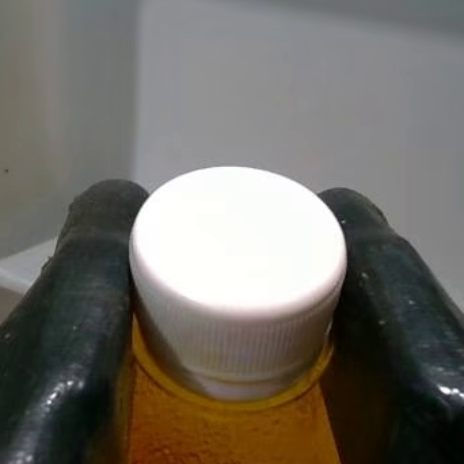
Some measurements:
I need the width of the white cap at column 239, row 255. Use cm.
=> My estimate is 2.6 cm.
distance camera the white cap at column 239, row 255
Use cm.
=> 6.8 cm from the camera.
